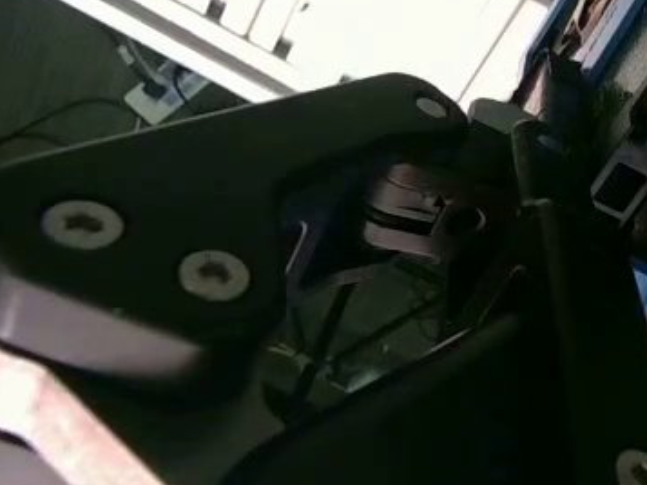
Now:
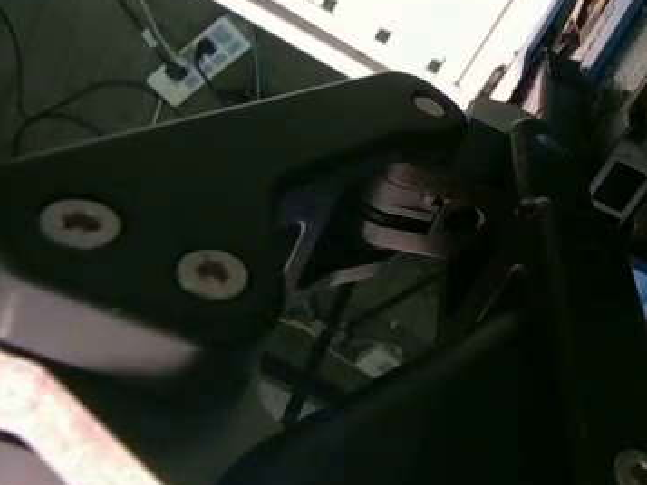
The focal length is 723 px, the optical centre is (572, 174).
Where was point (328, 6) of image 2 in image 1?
[281, 51]
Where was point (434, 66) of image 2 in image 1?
hidden
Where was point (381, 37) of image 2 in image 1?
hidden
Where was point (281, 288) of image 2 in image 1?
on the gripper
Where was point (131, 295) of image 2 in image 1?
on the gripper
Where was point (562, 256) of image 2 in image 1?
on the gripper
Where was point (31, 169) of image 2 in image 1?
on the gripper
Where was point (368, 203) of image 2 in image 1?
on the gripper
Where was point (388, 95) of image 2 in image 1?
on the gripper
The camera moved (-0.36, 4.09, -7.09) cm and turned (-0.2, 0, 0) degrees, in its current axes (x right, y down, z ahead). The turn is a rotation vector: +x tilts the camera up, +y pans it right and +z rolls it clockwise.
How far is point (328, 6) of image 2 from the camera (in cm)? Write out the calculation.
Same point in image 1: (281, 51)
Lens distortion: small
Without the rotation = (281, 51) rotated by (0.2, 0, 0) degrees = (281, 48)
Disparity in x = 281 - 328 = -47 px
Pixels from centre = 281 - 572 = -291 px
Depth = (focal length * move right - pixels from centre * move ahead) / disparity = (723 * (-0.36) - (-291) * (-7.09)) / (-47) = (-260.28 - 2063.19) / (-47) = -2323.47 / (-47) = 49.4 cm
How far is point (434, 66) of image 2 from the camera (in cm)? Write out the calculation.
Same point in image 1: hidden, so can't triangulate
Depth ~ 50.3 cm
